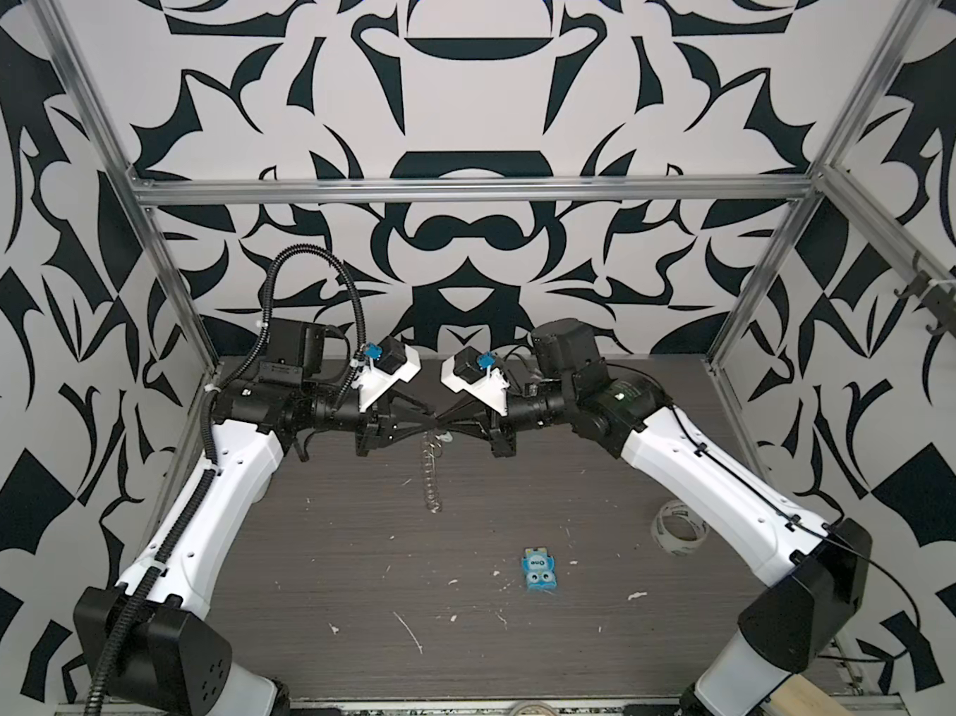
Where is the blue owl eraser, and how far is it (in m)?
(540, 569), 0.899 m
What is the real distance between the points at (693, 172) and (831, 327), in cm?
36.0
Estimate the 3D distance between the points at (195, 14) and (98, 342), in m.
0.513
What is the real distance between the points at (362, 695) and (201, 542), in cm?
47.0
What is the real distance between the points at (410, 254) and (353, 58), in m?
0.352
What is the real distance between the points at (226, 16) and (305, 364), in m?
0.545
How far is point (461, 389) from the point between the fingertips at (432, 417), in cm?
9.3
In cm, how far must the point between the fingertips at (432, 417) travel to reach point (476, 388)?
10.3
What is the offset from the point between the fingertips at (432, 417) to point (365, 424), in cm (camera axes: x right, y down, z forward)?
-7.5, 0.7, -8.6
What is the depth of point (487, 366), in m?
0.607
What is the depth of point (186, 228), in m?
1.014
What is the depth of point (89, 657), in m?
0.431
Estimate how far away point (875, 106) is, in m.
0.824
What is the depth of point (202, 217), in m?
0.999
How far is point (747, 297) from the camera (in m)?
1.122
